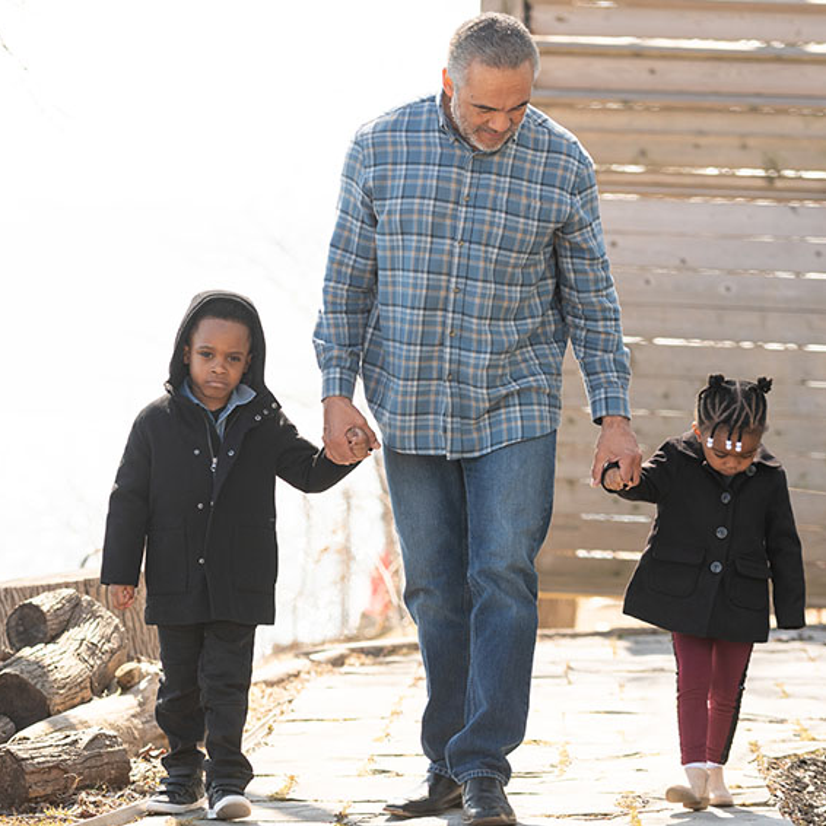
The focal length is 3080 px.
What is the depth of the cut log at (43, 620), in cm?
1250.0
